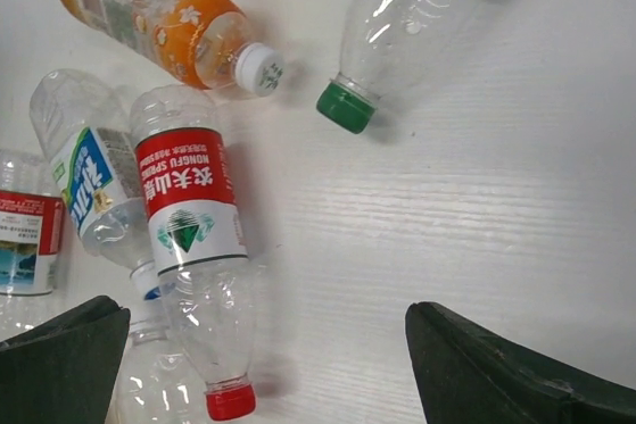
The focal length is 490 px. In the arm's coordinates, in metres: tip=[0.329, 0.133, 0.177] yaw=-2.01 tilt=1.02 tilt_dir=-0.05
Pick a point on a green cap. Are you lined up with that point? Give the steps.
Green cap: at (348, 110)
Spot straight below the gripper: (417, 286)
Gap right in the picture ≈ -0.027 m
Gap up in the picture ≈ 0.100 m
Picture right, in the arm's axes = (cos(yaw), sin(yaw)) = (cos(-2.01), sin(-2.01)) = (-0.425, -0.905)
Picture up, in the arm's axes = (-sin(yaw), cos(yaw)) = (0.905, -0.425)
Move = gap right × picture right + gap up × picture up = -0.027 × (-0.425, -0.905) + 0.100 × (0.905, -0.425) = (0.102, -0.018) m
Goal = tip + move = (0.329, 0.133) + (0.102, -0.018) = (0.431, 0.115) m
Length of the move = √(0.102² + (-0.018)²) = 0.104 m
Lined up (within 0.02 m)? 0.104 ≥ 0.02, so no
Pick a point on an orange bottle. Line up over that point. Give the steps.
Orange bottle: at (174, 19)
Spot straight below the gripper: (417, 286)
Gap right in the picture ≈ -0.138 m
Gap up in the picture ≈ 0.171 m
Picture right, in the arm's axes = (cos(yaw), sin(yaw)) = (cos(-2.01), sin(-2.01)) = (-0.425, -0.905)
Picture up, in the arm's axes = (-sin(yaw), cos(yaw)) = (0.905, -0.425)
Move = gap right × picture right + gap up × picture up = -0.138 × (-0.425, -0.905) + 0.171 × (0.905, -0.425) = (0.213, 0.052) m
Goal = tip + move = (0.329, 0.133) + (0.213, 0.052) = (0.542, 0.185) m
Length of the move = √(0.213² + 0.052²) = 0.219 m
Lined up before moving (within 0.02 m)? 0.219 ≥ 0.02, so no
